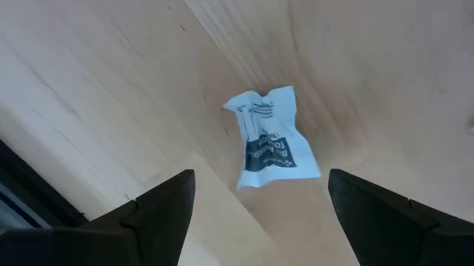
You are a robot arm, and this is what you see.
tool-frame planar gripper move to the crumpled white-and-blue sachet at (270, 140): 0.01 meters right, 0.01 meters up
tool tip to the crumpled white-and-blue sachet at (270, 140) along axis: 0.02 meters
